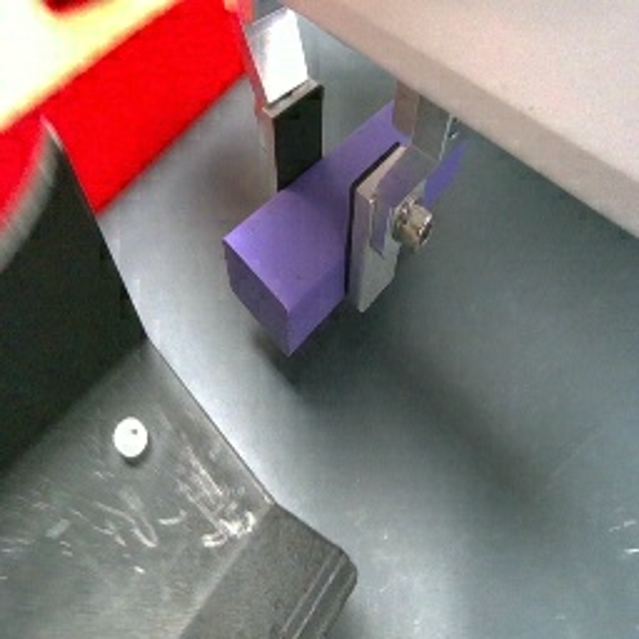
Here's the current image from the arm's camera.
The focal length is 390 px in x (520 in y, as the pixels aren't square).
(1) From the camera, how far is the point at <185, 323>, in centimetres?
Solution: 16.3
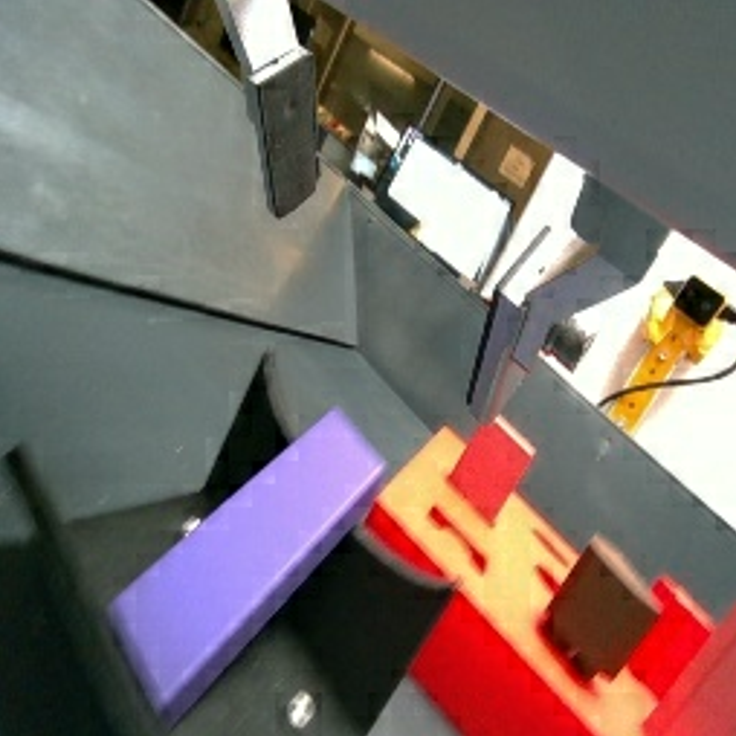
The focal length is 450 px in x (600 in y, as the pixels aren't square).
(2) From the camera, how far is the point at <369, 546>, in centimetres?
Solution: 19.1
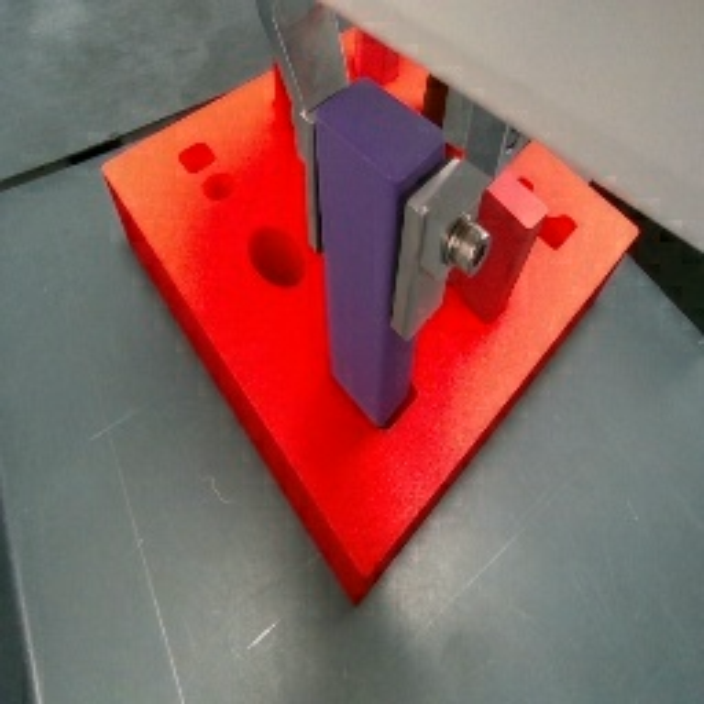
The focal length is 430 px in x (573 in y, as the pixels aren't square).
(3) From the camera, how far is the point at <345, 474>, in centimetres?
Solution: 18.1
